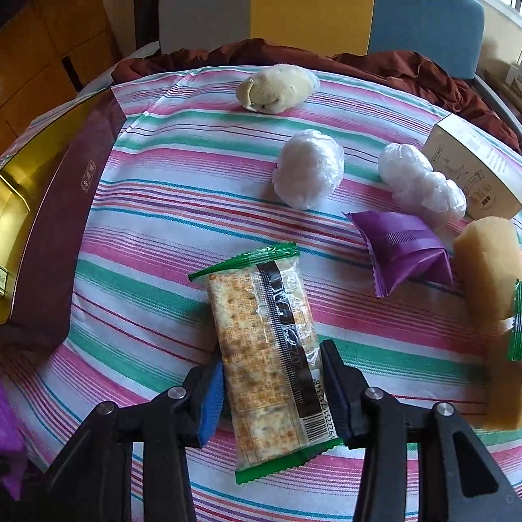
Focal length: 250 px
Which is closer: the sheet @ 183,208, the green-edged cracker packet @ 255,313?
the green-edged cracker packet
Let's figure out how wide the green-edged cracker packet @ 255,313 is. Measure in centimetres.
approximately 4.1 cm
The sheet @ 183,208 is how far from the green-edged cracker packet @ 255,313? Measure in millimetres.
approximately 98 mm
